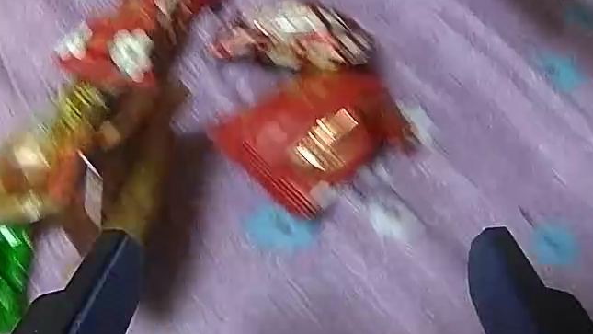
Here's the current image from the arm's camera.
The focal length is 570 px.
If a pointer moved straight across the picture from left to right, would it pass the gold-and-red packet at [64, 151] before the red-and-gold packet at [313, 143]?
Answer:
yes
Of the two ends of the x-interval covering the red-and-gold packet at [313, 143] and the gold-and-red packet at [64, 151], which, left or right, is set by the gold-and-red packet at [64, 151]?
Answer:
left
